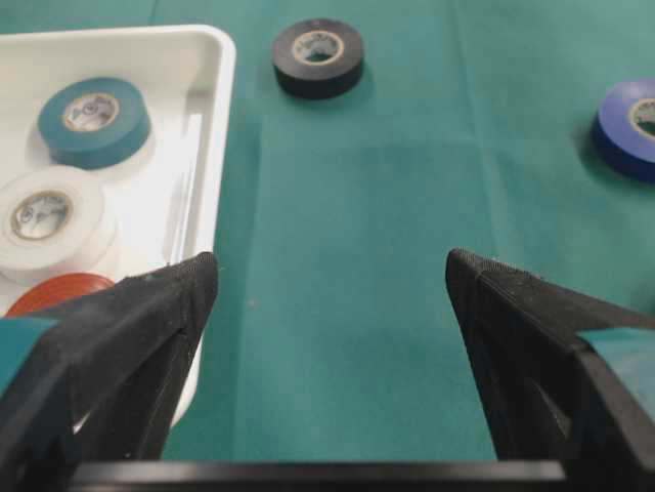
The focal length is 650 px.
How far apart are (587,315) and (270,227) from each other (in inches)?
11.86

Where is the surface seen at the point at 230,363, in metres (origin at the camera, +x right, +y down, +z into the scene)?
(-0.047, 0.066, 0.350)

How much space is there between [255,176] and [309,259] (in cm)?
7.5

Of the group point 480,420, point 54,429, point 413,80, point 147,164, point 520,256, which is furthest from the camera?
point 413,80

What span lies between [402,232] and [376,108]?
0.352ft

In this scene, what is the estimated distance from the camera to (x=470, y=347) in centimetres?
14.6

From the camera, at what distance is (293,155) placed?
43.4 centimetres

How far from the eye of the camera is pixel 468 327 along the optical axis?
14.7 cm

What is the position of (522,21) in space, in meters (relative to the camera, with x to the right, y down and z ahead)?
(0.157, -0.169, 0.498)

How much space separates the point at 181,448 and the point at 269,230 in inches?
5.46

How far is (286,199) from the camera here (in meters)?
0.413

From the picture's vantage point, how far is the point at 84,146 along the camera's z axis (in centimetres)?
42.0

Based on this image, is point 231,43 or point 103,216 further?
point 231,43

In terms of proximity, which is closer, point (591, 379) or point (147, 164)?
point (591, 379)

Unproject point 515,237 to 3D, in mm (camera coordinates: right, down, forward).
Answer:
(117, -2, 386)

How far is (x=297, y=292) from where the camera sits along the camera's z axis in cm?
37.3

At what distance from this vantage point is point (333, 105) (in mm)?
459

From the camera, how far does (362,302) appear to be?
36.7 cm

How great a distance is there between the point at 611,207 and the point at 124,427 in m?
0.349

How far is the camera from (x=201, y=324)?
16.4 cm

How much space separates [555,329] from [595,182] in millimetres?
333

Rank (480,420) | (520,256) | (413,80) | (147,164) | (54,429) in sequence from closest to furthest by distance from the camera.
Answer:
(54,429) → (480,420) → (520,256) → (147,164) → (413,80)

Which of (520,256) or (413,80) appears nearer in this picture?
(520,256)
